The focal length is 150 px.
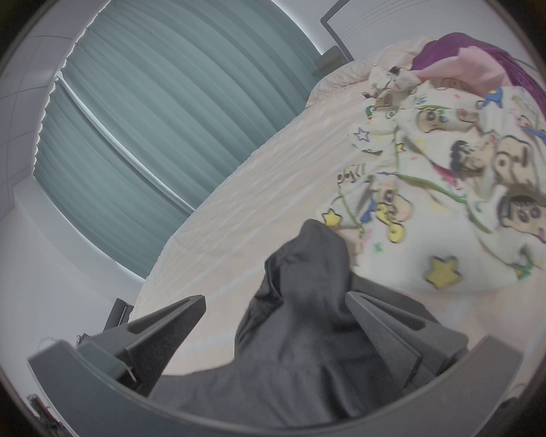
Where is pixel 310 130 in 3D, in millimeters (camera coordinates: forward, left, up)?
(455, -123, 287)

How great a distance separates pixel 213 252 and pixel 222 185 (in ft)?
2.05

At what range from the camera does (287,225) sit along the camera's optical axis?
22.6cm

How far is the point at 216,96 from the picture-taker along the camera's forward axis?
959 millimetres

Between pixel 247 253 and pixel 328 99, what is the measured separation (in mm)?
764

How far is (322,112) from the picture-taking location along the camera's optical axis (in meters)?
0.50

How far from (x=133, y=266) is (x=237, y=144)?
6.842ft

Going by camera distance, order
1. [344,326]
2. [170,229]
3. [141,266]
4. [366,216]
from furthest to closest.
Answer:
[141,266], [170,229], [366,216], [344,326]

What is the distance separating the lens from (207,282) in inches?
10.88

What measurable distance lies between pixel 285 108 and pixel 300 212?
126.1 cm

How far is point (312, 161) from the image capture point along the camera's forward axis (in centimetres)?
30.7

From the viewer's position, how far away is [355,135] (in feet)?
0.69

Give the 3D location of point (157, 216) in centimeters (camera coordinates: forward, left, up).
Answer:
(136.1, 119.2, 1.9)

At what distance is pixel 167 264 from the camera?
636 millimetres

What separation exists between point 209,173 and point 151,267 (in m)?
1.56

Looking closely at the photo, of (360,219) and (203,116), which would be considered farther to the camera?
(203,116)

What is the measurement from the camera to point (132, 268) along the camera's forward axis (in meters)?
1.61

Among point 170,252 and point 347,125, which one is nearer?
point 347,125

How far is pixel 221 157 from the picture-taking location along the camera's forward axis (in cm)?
122.0

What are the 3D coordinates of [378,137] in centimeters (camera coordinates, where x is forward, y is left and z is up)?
(17.6, -14.7, 11.4)

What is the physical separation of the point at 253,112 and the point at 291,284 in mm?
1321

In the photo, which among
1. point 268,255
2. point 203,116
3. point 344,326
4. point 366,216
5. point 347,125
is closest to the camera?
point 344,326
